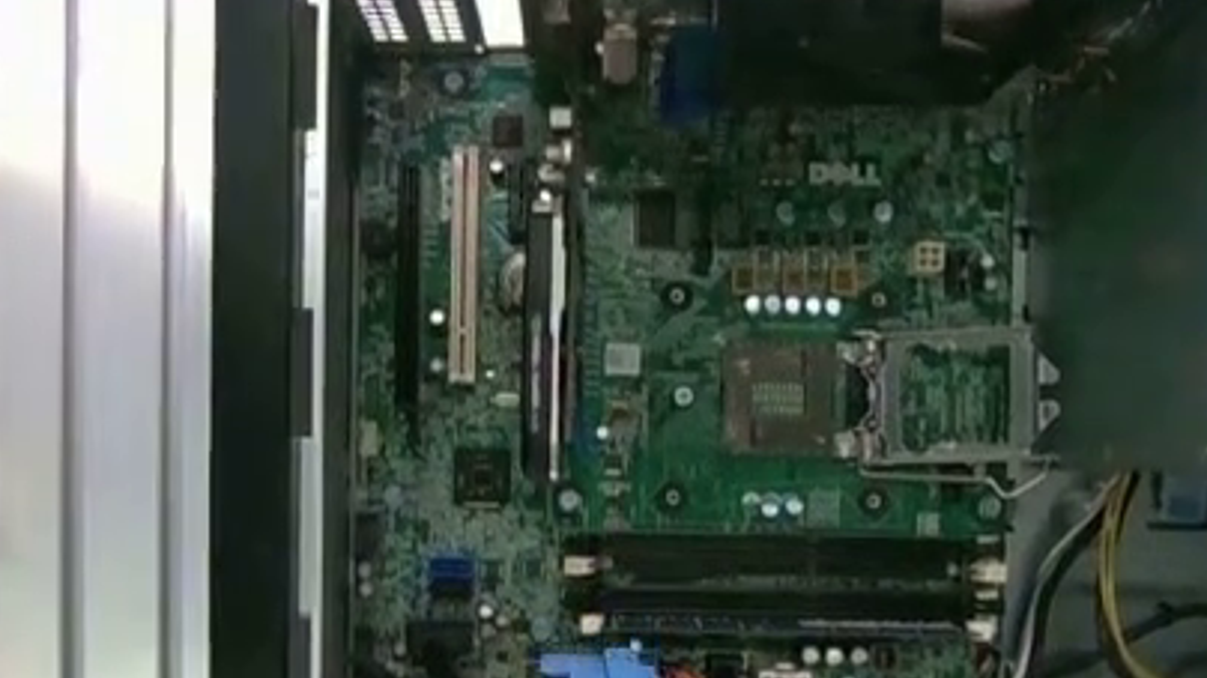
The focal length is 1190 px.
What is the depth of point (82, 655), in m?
0.472
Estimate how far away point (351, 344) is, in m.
0.445
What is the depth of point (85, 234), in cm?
46.7
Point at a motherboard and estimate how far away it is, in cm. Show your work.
Position in the image: (700, 371)
Opposite edges: (360, 370), (1037, 402)
Size in pixels = √((1037 − 360)² + (402 − 370)²) = 678 px
Physical size ≈ 24.6 cm
Depth = focal length × physical size ÷ size in pixels = 1190 × 24.6 ÷ 678 = 43.2 cm
